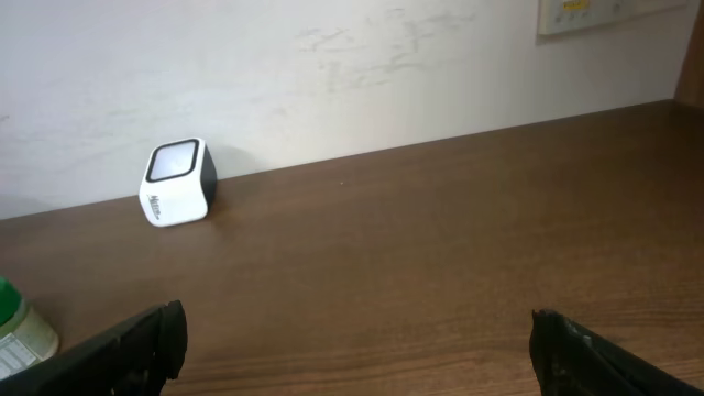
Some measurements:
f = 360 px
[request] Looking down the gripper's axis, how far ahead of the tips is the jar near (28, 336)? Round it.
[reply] approximately 16 centimetres
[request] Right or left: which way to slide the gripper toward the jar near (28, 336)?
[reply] left
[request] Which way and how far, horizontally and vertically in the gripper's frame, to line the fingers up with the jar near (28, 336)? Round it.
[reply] left 28 centimetres; down 17 centimetres
